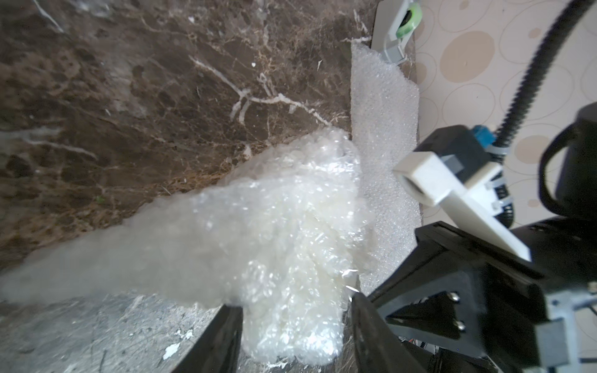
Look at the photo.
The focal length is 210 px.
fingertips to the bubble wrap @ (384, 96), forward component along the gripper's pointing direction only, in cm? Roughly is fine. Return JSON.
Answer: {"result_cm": 34}
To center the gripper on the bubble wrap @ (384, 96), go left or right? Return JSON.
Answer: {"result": "right"}
